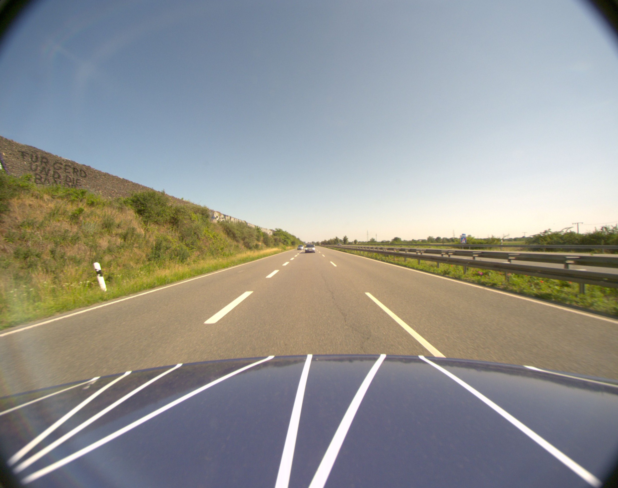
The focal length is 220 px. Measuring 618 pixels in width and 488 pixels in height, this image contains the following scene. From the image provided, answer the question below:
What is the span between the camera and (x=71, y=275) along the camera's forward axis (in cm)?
898

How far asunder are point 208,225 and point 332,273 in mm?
21274

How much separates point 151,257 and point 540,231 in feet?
134

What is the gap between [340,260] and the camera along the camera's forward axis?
19.1 m

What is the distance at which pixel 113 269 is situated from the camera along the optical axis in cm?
1105

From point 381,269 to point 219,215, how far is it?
1233 inches

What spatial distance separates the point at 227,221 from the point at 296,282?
26.5m

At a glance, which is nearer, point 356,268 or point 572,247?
point 356,268

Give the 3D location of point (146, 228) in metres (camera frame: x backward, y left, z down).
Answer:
(-15.88, 11.99, -1.34)

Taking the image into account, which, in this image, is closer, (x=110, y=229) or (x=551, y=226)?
(x=110, y=229)

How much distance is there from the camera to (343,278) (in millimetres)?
9551

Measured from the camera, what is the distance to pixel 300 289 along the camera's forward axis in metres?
7.99

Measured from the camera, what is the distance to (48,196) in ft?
37.4

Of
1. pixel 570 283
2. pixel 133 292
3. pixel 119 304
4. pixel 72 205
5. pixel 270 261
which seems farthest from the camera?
pixel 270 261

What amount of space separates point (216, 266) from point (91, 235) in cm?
654

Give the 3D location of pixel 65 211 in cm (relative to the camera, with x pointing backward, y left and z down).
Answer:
(-1113, 1253, -179)

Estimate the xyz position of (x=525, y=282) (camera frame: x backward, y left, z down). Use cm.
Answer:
(-689, -685, 115)

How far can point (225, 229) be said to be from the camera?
32.7 metres

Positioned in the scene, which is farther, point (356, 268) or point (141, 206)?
point (141, 206)

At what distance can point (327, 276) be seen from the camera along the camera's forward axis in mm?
10436

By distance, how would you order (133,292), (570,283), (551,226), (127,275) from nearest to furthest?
(570,283) < (133,292) < (127,275) < (551,226)

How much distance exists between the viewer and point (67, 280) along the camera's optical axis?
8475mm

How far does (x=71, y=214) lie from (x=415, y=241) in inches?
1871
